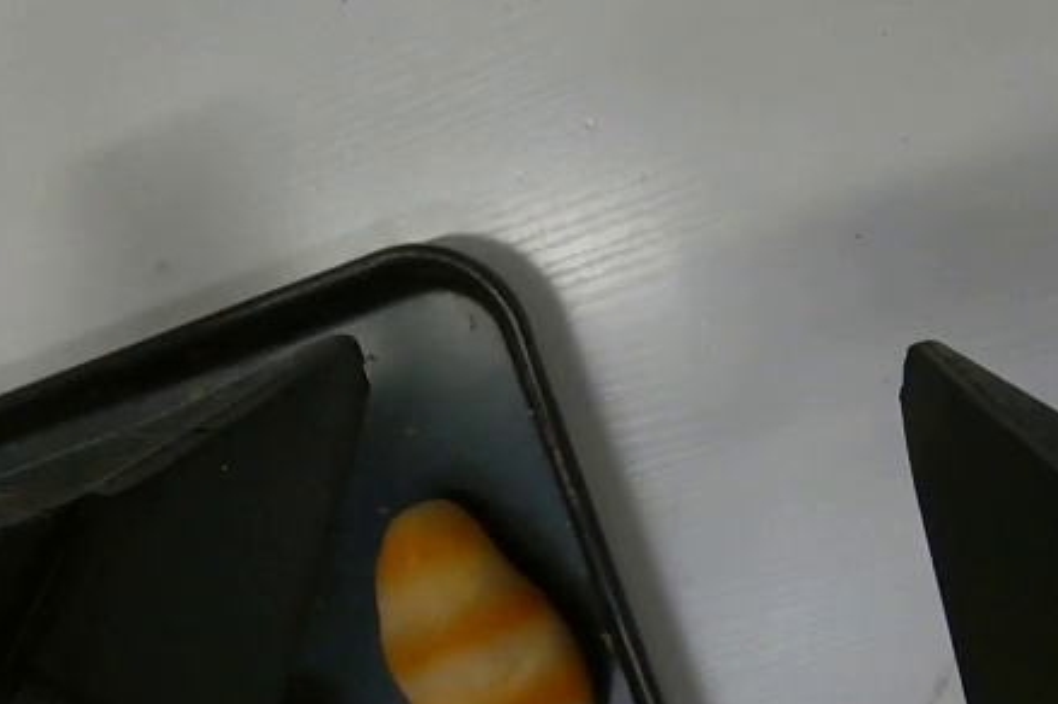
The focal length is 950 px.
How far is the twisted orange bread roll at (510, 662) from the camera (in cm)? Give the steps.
Physical size ≈ 5.3 cm
Opposite edges: (408, 699), (571, 640)
Apparent size = √((571 − 408)² + (699 − 640)²) = 173 px
Depth = focal length × physical size ÷ apparent size = 950 × 5.3 ÷ 173 = 29.1 cm
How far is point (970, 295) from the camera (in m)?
0.292
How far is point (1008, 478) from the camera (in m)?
0.104
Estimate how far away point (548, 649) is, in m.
0.295
